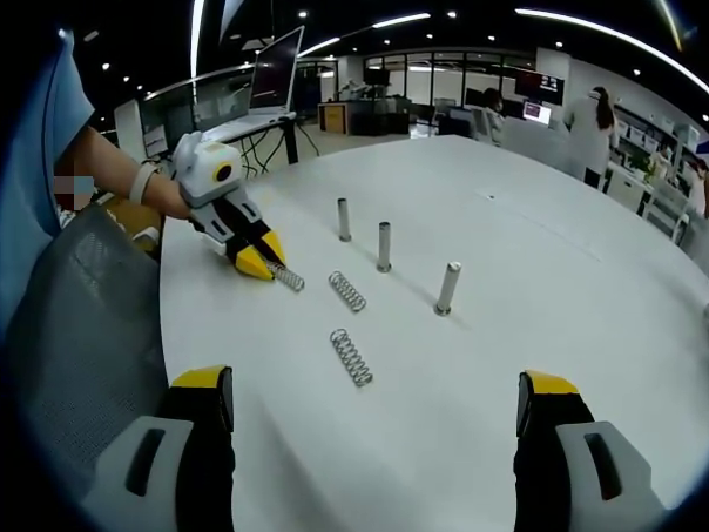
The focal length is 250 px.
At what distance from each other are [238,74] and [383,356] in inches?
263.90

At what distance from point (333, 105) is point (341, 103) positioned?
0.20 m

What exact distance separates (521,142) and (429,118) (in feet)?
15.59

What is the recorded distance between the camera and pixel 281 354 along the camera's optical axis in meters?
0.20

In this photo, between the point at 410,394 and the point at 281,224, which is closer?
the point at 410,394

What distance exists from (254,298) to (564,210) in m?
0.61

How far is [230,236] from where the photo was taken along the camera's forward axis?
26.0 centimetres

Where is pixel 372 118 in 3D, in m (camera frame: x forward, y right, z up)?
(4.282, 0.318, 2.912)

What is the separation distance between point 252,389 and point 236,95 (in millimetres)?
6442

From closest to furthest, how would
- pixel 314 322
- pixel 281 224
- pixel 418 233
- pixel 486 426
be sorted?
1. pixel 486 426
2. pixel 314 322
3. pixel 418 233
4. pixel 281 224

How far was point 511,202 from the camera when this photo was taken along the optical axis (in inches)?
16.52

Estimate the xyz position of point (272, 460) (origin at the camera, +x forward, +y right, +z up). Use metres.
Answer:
(0.131, -0.061, -0.139)

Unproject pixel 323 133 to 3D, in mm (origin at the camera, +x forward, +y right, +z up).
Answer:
(4676, -685, 2773)

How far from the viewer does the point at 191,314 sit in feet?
0.80

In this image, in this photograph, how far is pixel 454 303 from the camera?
0.24 meters

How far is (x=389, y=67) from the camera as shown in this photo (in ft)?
15.33

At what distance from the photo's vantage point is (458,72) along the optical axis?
404.5cm

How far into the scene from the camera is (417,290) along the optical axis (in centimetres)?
25.5

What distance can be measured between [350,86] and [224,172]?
571.8cm

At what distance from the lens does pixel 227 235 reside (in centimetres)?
25.9

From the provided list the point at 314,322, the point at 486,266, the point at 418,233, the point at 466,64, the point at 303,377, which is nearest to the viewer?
the point at 303,377

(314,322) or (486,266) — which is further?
(486,266)
